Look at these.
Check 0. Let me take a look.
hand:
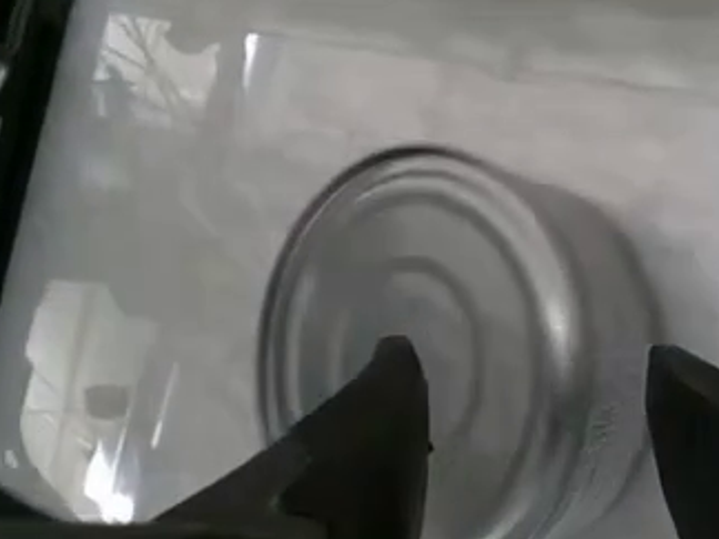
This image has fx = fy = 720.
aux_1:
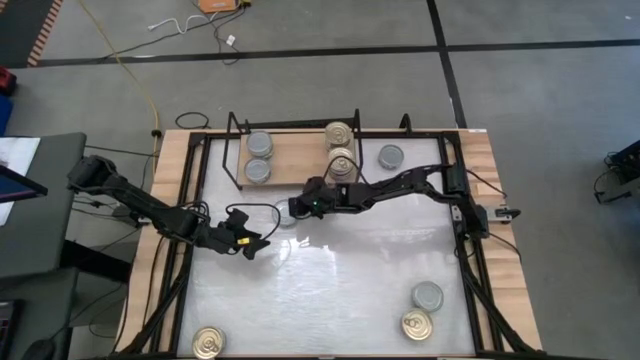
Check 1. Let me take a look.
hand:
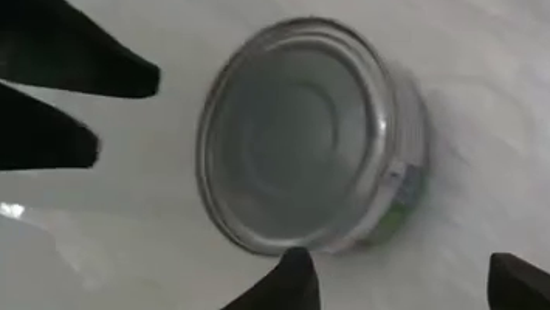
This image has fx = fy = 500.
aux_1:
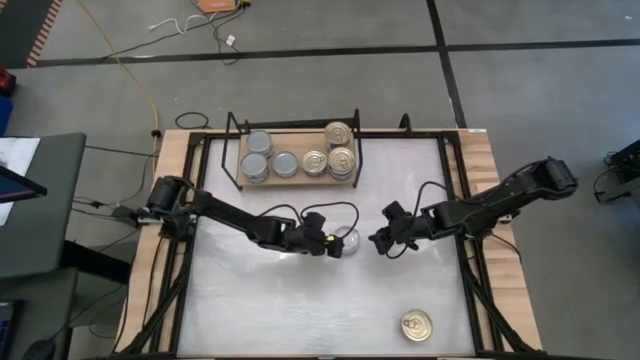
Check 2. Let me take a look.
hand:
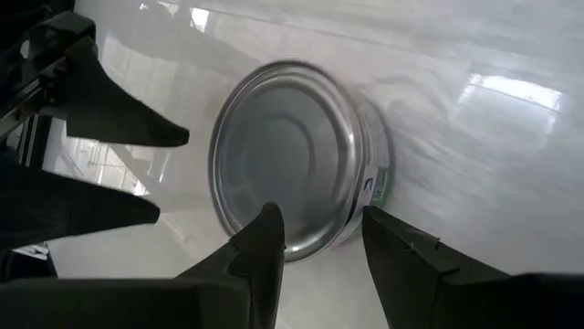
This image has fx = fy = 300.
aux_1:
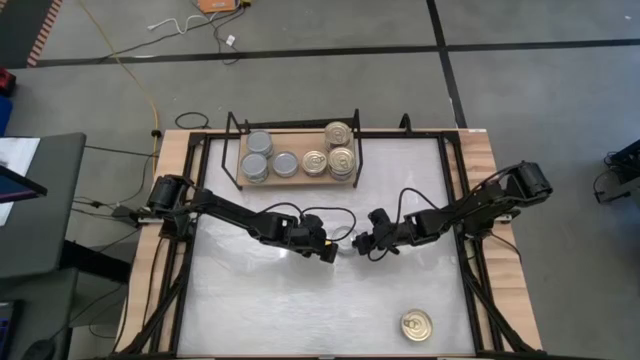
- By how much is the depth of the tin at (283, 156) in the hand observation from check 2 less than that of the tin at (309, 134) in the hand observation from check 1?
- 0.048 m
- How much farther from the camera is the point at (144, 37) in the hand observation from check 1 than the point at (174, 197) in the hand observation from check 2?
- 0.055 m
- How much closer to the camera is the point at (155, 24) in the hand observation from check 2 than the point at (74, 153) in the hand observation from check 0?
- 0.081 m
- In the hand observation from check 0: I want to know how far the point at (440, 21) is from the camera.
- 0.189 m
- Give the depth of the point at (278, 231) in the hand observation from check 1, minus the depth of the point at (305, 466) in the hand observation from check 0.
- 0.094 m
